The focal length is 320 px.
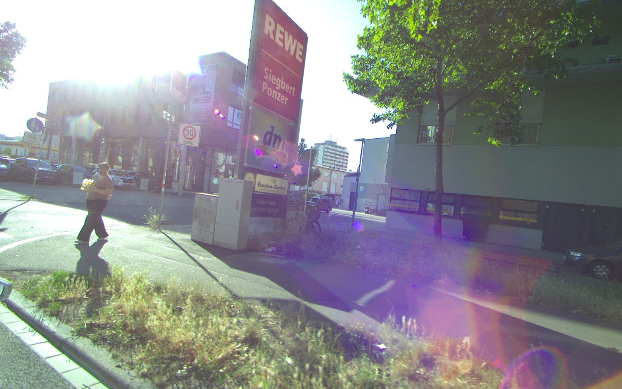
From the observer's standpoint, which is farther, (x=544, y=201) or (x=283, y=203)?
(x=544, y=201)

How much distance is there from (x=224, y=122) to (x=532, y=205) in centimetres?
2442

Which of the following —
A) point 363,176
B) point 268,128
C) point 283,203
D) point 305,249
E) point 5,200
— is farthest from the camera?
point 363,176

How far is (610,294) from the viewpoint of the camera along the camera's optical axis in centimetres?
643

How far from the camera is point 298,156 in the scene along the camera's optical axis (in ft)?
114

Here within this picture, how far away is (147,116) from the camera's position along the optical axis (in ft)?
111

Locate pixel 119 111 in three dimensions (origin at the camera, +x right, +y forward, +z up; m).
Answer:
(-22.19, 36.78, 10.15)

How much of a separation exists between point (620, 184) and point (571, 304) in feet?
45.4

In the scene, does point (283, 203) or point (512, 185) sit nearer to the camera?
point (283, 203)

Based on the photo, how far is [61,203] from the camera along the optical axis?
45.5ft

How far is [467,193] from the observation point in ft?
58.9

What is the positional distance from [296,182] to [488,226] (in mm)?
21812

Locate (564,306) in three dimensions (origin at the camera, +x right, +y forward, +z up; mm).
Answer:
(4087, 5192, -1611)

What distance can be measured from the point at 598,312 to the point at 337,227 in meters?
13.3

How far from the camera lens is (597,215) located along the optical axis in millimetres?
15001

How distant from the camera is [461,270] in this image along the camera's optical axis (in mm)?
6331

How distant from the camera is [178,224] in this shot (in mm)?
11250

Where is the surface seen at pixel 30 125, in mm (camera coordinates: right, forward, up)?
(-11702, 13268, 3112)

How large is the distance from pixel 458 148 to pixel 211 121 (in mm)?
20907

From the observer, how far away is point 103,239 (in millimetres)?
6942

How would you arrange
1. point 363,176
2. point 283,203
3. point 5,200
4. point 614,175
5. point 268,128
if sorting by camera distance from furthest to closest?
1. point 363,176
2. point 614,175
3. point 5,200
4. point 283,203
5. point 268,128

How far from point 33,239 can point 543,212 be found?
1984 centimetres
